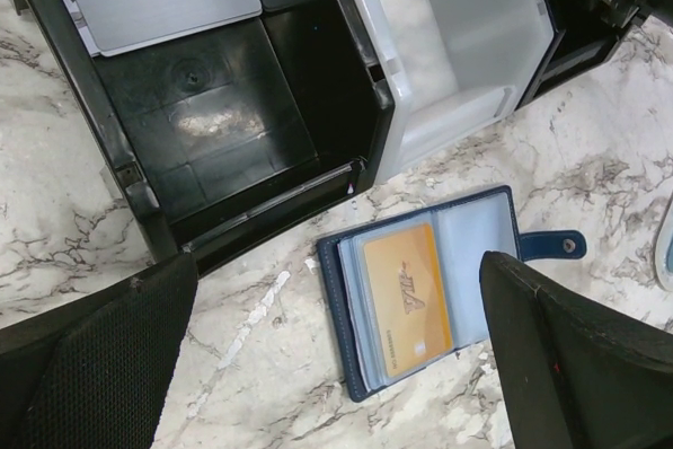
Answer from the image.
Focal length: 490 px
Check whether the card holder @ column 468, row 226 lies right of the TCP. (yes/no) Yes.
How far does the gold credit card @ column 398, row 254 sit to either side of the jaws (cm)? Approximately 3.1 cm to the right.
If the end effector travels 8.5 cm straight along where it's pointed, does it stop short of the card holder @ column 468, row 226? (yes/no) Yes.
